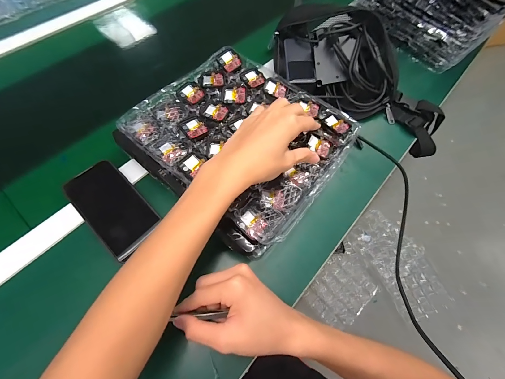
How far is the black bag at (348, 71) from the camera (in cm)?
46.3
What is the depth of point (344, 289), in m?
0.998
